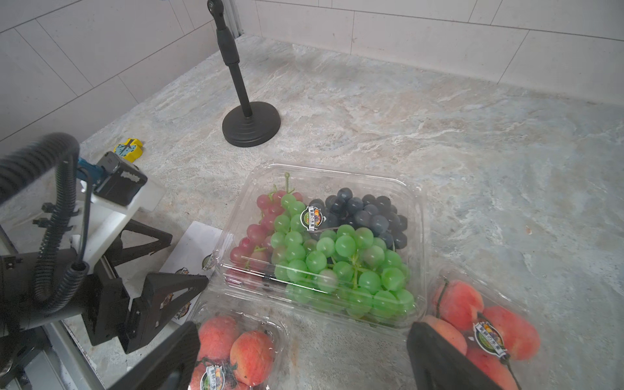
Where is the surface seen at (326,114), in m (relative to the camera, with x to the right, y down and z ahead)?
(0.046, -0.171, 0.433)

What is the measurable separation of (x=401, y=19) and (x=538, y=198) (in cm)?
40.9

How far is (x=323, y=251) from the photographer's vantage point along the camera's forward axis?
206 millimetres

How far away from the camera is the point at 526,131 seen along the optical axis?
361mm

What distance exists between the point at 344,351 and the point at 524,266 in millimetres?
231

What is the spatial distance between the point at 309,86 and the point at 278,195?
31.9cm

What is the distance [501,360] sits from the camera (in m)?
0.183

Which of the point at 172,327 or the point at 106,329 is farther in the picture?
the point at 172,327

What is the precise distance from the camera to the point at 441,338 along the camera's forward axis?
0.076 metres

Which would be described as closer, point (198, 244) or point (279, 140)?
point (198, 244)

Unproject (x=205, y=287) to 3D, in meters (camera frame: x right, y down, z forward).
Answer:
(-0.117, 0.090, 0.264)

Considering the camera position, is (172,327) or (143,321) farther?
(172,327)

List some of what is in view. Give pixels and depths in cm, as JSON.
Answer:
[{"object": "round sticker", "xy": [311, 215], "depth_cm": 21.1}]

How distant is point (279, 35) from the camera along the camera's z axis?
2.096ft

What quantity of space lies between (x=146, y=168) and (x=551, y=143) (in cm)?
68.8

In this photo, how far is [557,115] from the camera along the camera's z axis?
37.3 cm

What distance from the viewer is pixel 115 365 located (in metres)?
0.243

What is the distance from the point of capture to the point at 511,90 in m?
0.416
